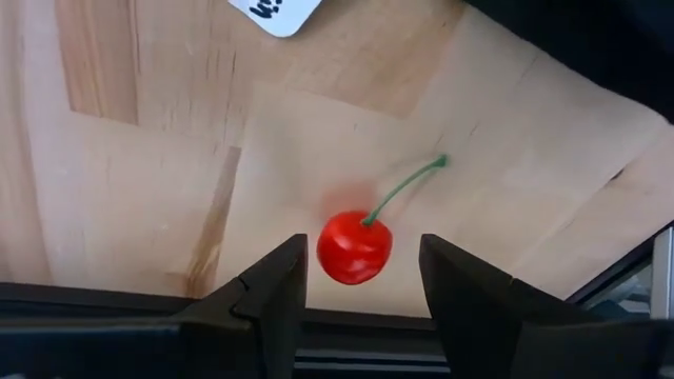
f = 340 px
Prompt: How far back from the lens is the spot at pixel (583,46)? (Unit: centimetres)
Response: 8.0 cm

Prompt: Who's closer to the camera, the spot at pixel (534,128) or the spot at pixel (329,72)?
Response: the spot at pixel (329,72)

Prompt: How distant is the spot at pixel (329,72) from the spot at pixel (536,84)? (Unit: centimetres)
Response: 6.0 cm

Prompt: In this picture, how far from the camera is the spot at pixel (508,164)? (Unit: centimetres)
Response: 11.7 cm

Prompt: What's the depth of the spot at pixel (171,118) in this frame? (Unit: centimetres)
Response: 9.1 cm

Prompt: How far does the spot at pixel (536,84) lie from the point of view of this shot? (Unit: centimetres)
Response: 9.7 cm

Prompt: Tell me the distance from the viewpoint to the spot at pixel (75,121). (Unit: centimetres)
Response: 8.8 cm

